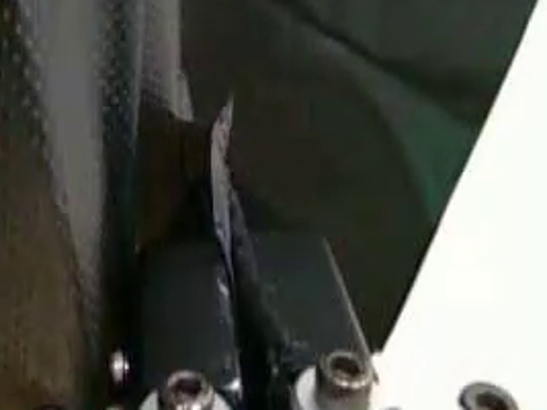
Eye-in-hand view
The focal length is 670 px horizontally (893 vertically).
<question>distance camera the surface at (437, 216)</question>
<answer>Close to 36.5cm.</answer>
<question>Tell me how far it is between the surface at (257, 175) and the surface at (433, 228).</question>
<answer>Best guess: 9.6cm.</answer>
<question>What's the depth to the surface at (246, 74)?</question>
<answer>Close to 37.3cm.</answer>
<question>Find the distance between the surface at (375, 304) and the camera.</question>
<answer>The depth is 39.1cm.</answer>
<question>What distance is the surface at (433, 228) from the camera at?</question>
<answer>About 36.8cm from the camera.</answer>
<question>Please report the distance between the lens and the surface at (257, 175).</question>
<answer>Roughly 38.9cm from the viewpoint.</answer>
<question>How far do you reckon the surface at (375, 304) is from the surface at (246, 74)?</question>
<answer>roughly 12.1cm</answer>
